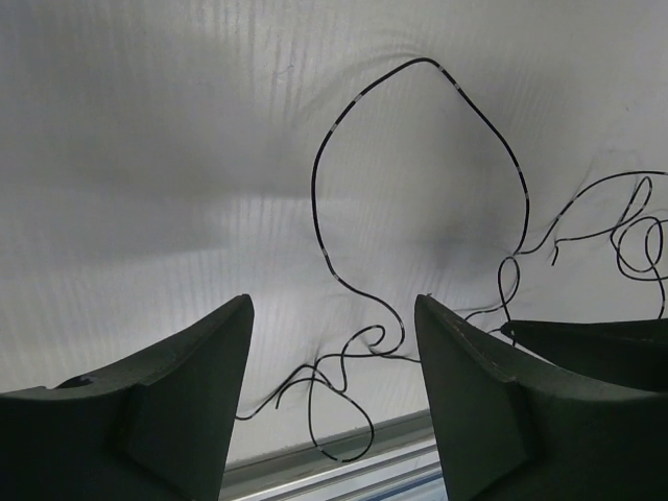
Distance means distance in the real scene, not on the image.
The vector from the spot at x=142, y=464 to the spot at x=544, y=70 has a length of 21.3 centimetres.
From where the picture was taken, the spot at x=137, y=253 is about 16.0 centimetres away.
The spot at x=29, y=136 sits 12.8 centimetres from the camera.
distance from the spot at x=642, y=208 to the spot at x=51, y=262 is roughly 32.9 centimetres
